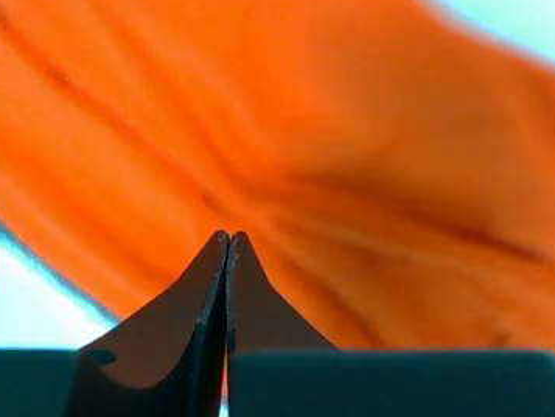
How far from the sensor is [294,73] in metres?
0.18

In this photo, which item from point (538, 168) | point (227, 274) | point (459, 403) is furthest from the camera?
point (538, 168)

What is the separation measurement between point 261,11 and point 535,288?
11.8 centimetres

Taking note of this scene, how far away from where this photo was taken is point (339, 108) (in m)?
0.18

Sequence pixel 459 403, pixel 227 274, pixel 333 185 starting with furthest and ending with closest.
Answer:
pixel 333 185
pixel 227 274
pixel 459 403

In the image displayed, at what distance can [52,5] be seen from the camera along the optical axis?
0.20 m

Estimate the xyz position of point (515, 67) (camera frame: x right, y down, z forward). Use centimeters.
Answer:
(6.3, -3.8, 16.3)

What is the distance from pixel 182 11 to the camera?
0.620 feet

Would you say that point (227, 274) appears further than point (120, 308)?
No

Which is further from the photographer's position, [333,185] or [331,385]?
[333,185]

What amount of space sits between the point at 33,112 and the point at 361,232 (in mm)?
134

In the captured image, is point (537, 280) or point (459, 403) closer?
point (459, 403)

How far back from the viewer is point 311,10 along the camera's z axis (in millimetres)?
174

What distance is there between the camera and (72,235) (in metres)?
0.25

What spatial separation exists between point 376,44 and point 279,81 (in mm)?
33

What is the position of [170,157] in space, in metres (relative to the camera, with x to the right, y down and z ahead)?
(-0.039, -0.018, 0.218)

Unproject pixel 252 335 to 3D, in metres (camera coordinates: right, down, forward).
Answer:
(-0.004, 0.018, 0.087)

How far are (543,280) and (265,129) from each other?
9.7cm

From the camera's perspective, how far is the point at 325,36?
176 mm

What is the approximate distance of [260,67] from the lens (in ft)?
0.62

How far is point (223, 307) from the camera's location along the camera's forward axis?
0.10 m

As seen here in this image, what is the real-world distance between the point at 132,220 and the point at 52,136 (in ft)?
0.15

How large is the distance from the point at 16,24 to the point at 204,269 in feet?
0.49
